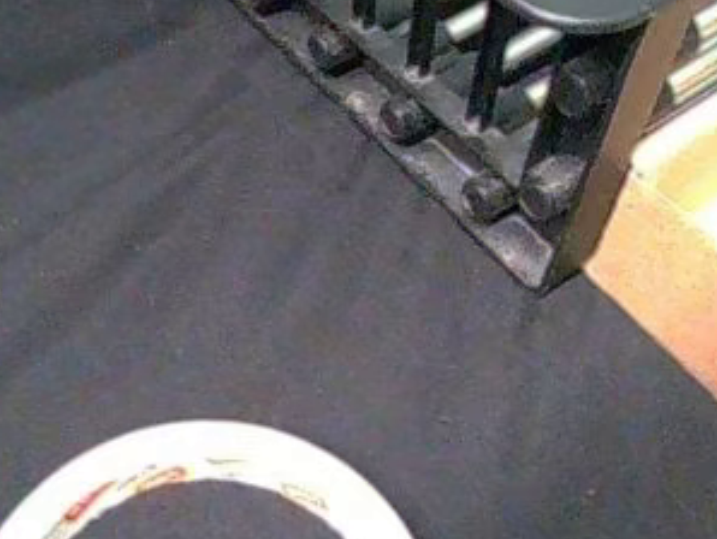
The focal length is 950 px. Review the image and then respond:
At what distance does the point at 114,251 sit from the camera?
236 millimetres

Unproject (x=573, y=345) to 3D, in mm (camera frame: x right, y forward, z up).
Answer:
(49, 223, -18)

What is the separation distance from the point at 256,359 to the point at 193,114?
0.081 meters

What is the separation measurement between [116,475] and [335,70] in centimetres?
13.1

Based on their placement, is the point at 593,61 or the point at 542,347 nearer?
the point at 593,61

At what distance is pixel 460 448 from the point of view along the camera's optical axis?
206 mm

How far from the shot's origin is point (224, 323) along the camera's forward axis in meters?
0.224

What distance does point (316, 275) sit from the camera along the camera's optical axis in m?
0.233

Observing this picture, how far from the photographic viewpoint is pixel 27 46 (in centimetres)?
28.0

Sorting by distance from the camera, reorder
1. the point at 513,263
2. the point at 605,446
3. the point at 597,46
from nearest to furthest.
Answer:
the point at 597,46
the point at 605,446
the point at 513,263

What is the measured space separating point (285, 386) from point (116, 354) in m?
0.041

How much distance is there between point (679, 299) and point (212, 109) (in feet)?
0.435

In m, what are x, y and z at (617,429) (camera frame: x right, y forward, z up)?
(0.056, 0.210, -0.035)

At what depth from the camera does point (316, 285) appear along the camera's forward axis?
0.231m

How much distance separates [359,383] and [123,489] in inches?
2.27

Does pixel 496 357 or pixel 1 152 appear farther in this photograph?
pixel 1 152

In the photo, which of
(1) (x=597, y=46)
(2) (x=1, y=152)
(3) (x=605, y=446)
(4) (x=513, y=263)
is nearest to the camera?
(1) (x=597, y=46)

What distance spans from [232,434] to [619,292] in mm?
97

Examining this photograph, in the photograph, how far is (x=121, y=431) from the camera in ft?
0.677

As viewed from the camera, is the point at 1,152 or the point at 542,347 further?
the point at 1,152

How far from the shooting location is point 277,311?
0.742 ft

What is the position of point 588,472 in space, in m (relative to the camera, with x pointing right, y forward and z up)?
(0.049, 0.204, -0.044)

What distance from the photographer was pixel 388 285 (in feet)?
0.760
